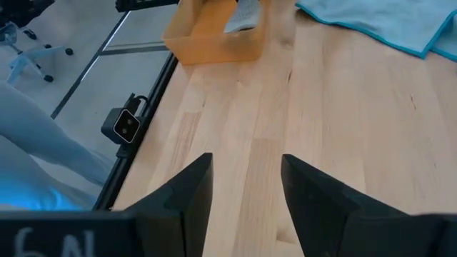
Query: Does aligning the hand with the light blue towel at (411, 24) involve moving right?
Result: yes
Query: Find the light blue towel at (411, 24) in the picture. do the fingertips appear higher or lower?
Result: lower
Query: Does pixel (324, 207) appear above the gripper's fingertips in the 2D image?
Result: no
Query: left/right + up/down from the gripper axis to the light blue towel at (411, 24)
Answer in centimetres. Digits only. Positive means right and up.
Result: [28.2, 8.4]
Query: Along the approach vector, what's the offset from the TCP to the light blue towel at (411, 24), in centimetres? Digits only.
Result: 30.8
